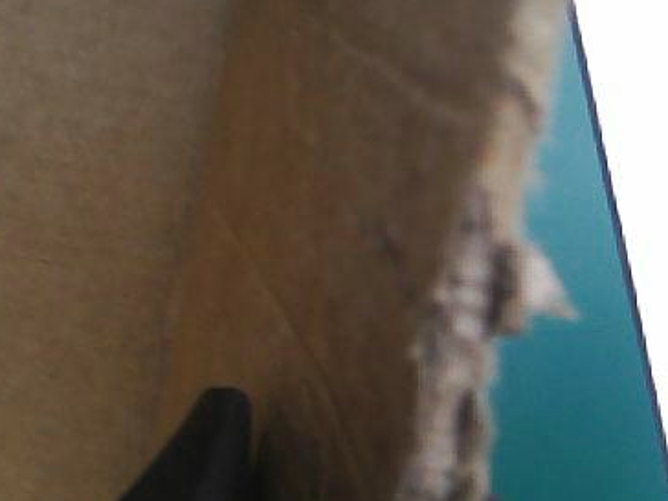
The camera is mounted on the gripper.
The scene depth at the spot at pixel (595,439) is 262 mm.
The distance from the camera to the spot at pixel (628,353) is 261 mm.
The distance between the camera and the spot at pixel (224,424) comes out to 106 mm.
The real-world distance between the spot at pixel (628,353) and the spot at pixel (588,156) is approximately 57 mm.
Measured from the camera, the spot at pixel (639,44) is 250 mm away.
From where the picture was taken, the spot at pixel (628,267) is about 259 mm away.
